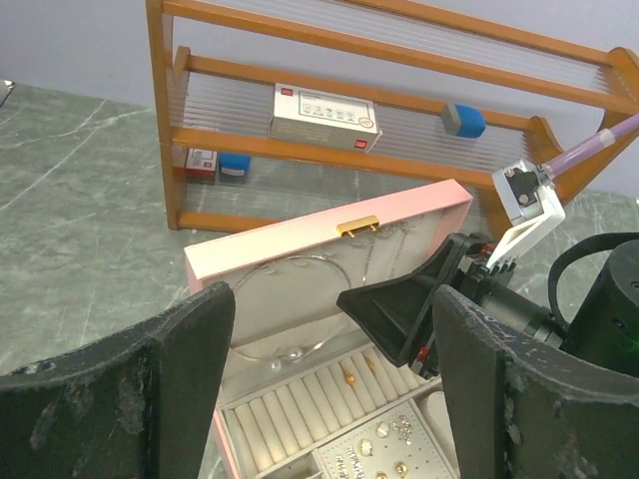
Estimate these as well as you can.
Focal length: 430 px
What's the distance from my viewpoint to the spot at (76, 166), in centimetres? 58.6
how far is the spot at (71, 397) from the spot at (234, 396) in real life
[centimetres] 33.9
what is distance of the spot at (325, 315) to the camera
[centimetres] 39.9
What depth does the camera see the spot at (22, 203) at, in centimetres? 53.8
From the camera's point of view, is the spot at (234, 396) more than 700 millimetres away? No
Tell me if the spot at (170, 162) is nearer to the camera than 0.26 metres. No
